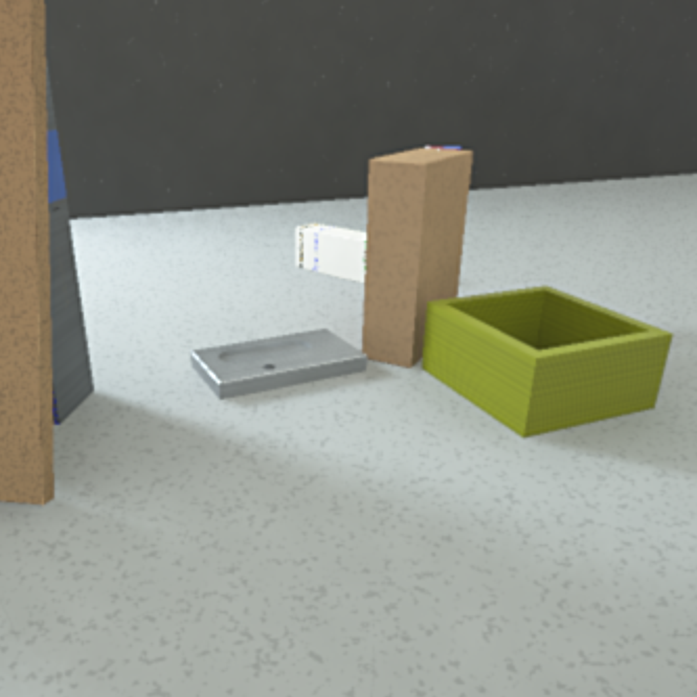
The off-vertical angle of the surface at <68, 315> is 0 degrees.
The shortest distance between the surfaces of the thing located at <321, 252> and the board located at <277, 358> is 0.142m.
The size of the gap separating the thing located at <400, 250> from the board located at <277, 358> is 0.007m.
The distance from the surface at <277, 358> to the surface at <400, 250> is 0.094m.
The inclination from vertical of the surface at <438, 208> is 0 degrees.
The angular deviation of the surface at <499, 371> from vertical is 0 degrees.
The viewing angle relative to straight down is 69 degrees.
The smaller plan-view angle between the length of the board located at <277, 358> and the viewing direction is 60 degrees.
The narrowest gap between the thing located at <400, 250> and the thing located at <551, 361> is 0.005m.
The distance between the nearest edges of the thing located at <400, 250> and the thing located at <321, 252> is 0.103m.
